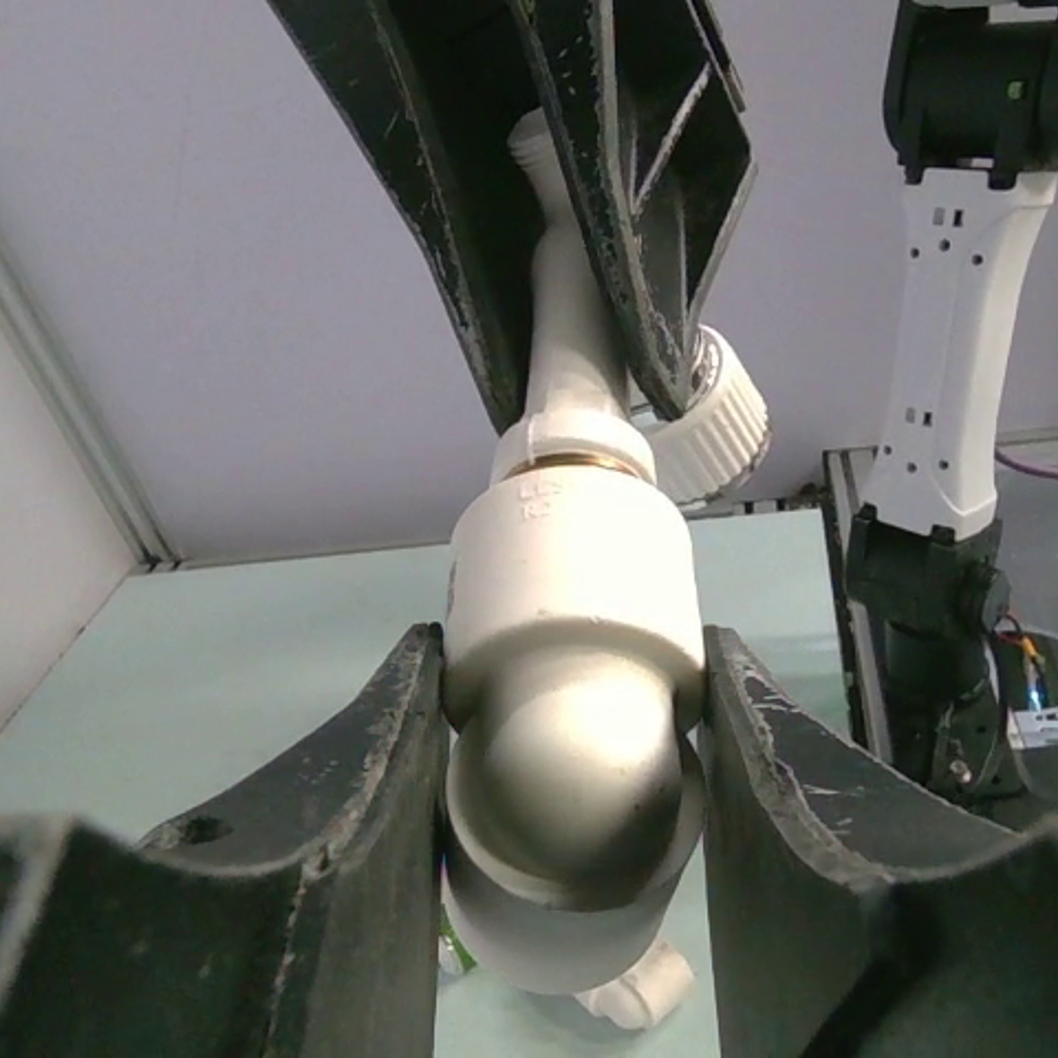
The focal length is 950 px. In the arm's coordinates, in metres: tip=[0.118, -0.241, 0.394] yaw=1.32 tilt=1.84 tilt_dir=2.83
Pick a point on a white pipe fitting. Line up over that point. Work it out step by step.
White pipe fitting: pixel (574, 607)
Spot straight below the gripper: (588, 644)
Offset right in the picture ≈ 0.003 m
Offset up in the picture ≈ -0.020 m (measured parallel to the ground, though from here the point appears above the landing spot)
Picture right, in the arm's axes = (cos(yaw), sin(yaw)) = (cos(1.32), sin(1.32)) = (0.248, 0.969)
Picture up, in the arm's axes = (-sin(yaw), cos(yaw)) = (-0.969, 0.248)
Move = offset right × picture right + offset up × picture up = 0.003 × (0.248, 0.969) + (-0.020) × (-0.969, 0.248) = (0.020, -0.002) m
Target = tip + move = (0.118, -0.241) + (0.020, -0.002) = (0.138, -0.243) m
Length of the move = √(0.020² + (-0.002)²) = 0.02010 m
Lined up to begin with (within 0.02 m)? 0.02010 ≥ 0.02, so no
